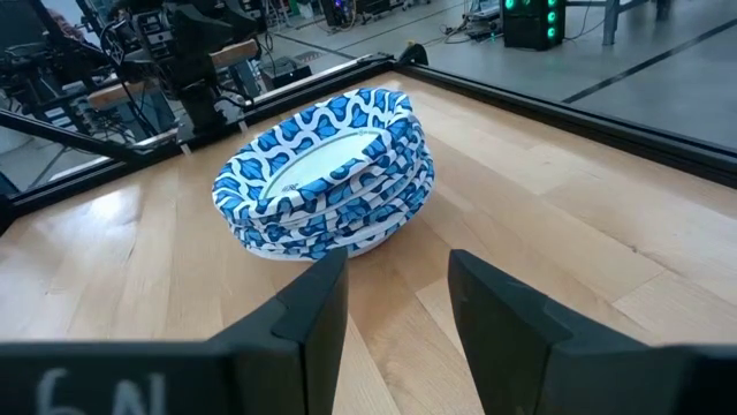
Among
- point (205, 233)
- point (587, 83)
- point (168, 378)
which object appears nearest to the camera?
point (168, 378)

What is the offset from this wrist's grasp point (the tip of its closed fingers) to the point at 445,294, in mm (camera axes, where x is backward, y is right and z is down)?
(-148, 44, 43)

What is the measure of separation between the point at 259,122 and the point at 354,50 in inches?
163.92

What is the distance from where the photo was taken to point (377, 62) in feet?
2.471

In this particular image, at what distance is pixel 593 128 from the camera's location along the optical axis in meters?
0.362

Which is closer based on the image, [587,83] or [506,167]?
[506,167]

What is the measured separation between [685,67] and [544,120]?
2820 millimetres

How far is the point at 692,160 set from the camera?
0.945ft

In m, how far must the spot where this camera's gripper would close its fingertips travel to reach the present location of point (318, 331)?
0.047

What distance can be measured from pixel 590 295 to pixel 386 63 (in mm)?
628

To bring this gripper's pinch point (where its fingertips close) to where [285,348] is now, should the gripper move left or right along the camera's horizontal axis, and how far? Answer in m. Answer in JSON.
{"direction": "left", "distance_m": 0.022}

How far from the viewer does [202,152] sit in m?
0.644

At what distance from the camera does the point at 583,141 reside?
1.204 ft

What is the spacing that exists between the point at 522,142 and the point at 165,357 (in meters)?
0.415

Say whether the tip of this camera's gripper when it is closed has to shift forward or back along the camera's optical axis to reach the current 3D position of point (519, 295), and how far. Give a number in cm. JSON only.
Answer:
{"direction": "back", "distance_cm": 3.4}

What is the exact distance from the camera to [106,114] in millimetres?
1750

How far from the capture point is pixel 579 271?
0.794 ft

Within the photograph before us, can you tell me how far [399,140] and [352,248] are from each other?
0.278ft

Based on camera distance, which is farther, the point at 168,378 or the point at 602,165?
the point at 602,165

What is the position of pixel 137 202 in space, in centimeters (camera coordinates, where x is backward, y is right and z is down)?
(-53.9, -33.7, -0.5)

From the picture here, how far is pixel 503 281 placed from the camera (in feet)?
0.266

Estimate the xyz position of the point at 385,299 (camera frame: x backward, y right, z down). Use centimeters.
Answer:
(-26.8, 1.3, 6.8)

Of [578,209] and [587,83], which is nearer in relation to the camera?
[578,209]

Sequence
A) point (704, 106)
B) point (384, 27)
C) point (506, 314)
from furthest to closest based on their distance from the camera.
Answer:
point (384, 27), point (704, 106), point (506, 314)

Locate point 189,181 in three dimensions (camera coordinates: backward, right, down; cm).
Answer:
(-55.3, -26.7, -3.6)

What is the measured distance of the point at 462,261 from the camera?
95 millimetres

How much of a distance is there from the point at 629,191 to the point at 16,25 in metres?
2.563
